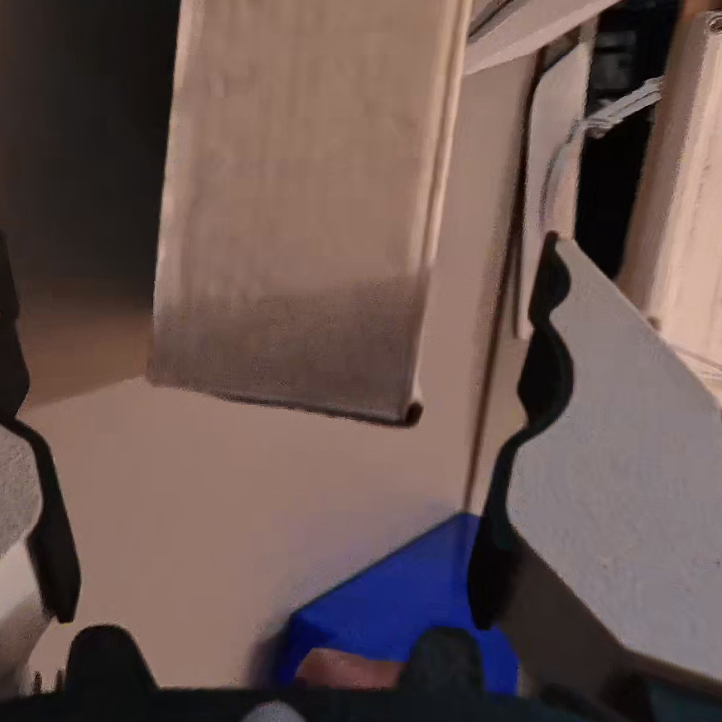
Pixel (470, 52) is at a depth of 19.0 cm.
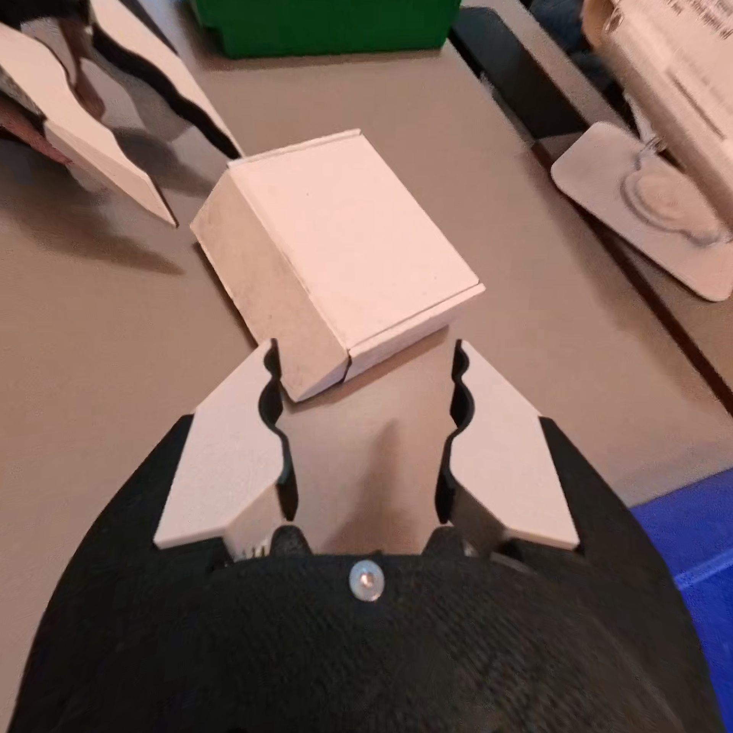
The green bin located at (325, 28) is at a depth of 31.5 cm.
